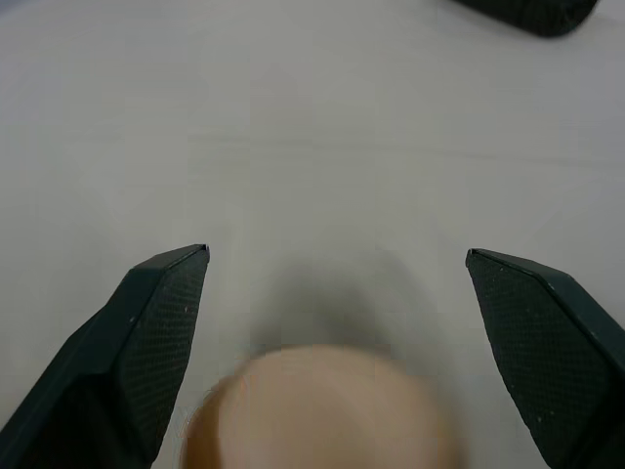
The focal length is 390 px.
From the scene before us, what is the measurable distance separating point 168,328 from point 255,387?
0.077 feet

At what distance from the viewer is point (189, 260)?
8.7 centimetres

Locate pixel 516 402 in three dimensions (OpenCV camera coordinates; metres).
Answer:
(0.042, 0.034, 0.078)

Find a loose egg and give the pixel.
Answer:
[318, 411]

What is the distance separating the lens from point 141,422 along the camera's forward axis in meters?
0.063

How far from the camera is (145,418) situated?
6.5cm

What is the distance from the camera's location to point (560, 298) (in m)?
0.067

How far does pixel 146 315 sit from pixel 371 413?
4.9cm

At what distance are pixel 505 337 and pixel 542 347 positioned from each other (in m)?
0.012

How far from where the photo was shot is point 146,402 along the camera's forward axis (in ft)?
0.213

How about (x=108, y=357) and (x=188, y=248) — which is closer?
(x=108, y=357)

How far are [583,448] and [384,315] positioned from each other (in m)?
0.071

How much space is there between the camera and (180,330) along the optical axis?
8.1cm

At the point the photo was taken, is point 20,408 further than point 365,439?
No

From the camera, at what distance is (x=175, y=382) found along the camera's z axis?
0.254 feet

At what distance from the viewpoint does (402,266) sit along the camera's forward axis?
0.142 meters

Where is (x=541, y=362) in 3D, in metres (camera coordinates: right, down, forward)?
(0.043, 0.024, 0.071)
